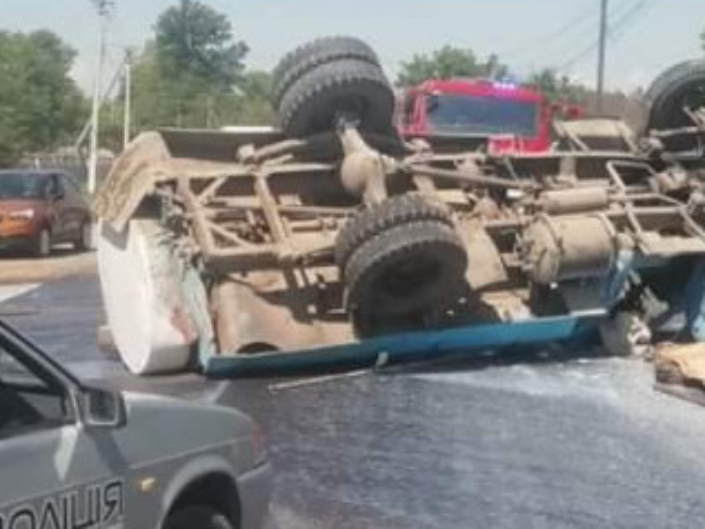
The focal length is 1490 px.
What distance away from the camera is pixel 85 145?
219 ft

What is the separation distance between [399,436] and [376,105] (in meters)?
4.06

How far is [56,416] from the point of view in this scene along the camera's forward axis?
187 inches

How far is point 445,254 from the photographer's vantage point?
36.3 feet

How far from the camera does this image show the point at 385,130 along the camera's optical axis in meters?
13.1

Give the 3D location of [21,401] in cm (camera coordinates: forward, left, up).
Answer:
(470, 106, -44)

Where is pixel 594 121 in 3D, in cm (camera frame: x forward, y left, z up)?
(1509, -241, 142)

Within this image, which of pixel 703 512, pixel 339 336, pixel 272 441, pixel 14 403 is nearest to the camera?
pixel 14 403

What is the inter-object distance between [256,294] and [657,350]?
3495 millimetres

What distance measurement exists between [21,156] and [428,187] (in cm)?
3831

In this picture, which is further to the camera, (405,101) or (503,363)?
(405,101)

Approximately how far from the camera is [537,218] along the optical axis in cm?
1243

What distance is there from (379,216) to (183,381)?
2.00 m

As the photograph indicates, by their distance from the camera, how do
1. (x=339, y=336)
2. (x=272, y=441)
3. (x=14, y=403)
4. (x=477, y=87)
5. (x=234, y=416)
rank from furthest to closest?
1. (x=477, y=87)
2. (x=339, y=336)
3. (x=272, y=441)
4. (x=234, y=416)
5. (x=14, y=403)

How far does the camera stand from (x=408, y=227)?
10.9 metres

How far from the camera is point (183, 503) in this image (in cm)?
528

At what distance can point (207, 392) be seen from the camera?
10979 millimetres

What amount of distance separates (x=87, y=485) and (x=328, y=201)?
26.8ft

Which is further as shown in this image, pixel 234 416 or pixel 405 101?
pixel 405 101

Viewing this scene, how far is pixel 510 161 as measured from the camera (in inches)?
534

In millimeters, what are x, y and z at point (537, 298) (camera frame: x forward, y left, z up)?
(12607, -1544, -292)

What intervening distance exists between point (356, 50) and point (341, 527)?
6445 mm

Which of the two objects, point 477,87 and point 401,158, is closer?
point 401,158
